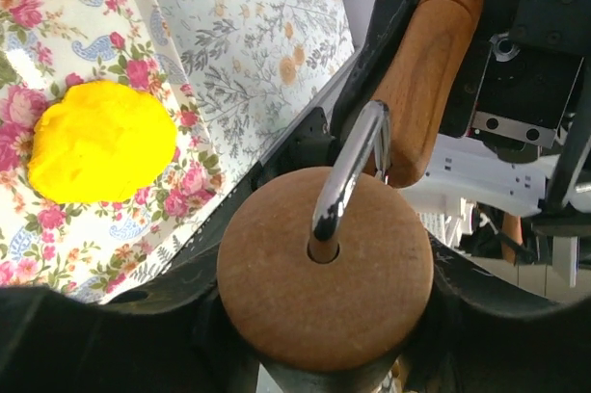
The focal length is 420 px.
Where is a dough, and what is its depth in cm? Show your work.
Position in the image: (105, 137)
Edge pixels: (34, 142), (174, 142)
Apparent size = 174 - 34 = 140 px
True size ≈ 11.4 cm
Depth = focal length * true size / apparent size = 420 * 11.4 / 140 = 34.2 cm
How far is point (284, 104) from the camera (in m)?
0.57
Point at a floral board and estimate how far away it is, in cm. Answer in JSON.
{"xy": [34, 41], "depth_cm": 28.2}
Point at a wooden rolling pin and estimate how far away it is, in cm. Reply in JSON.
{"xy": [416, 82], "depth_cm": 16.9}
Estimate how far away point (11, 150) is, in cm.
27.0
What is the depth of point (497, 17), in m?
0.20
